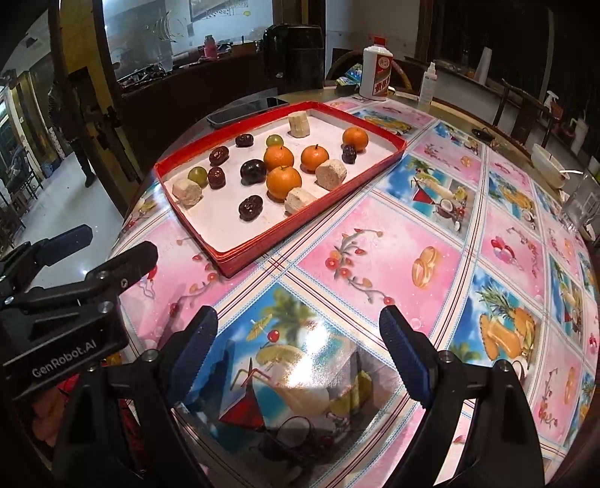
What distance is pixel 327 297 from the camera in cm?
17.8

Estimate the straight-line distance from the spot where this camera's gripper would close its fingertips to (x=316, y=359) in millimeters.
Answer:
48

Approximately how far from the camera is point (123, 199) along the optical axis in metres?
1.098

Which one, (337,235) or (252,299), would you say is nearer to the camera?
(252,299)

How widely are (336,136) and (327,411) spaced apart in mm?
354

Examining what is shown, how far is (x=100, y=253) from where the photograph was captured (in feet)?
3.806

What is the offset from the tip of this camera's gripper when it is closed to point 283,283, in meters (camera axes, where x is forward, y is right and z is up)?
(0.056, -0.012, 0.007)

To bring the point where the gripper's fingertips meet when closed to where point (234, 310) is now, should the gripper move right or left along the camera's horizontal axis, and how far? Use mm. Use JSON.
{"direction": "left", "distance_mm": 51}

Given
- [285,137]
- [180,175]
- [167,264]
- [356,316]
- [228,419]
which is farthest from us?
[285,137]

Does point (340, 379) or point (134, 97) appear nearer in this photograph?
point (340, 379)

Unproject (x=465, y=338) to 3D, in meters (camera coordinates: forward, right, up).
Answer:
(0.148, 0.145, -0.078)

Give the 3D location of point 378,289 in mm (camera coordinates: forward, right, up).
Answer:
(181, 67, -36)

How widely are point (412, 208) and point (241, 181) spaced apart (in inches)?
8.00

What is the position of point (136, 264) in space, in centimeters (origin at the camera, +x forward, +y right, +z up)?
(10.1, -8.6, -0.9)

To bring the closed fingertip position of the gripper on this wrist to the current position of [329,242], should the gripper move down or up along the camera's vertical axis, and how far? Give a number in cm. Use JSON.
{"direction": "up", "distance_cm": 4.1}

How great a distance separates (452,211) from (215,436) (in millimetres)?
331

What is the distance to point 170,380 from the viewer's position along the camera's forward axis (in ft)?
0.202

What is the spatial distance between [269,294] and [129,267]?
109 millimetres

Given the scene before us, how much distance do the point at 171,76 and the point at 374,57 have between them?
3.390 feet

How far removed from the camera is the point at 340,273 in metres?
0.191

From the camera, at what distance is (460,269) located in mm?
190

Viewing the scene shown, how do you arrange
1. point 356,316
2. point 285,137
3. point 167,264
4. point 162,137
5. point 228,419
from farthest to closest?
point 162,137 > point 285,137 > point 167,264 > point 356,316 > point 228,419

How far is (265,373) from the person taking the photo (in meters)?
0.142

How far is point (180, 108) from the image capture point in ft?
3.229

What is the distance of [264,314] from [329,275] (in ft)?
0.203

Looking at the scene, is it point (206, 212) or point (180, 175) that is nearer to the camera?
point (206, 212)

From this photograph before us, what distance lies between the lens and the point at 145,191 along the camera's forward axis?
26.7 centimetres
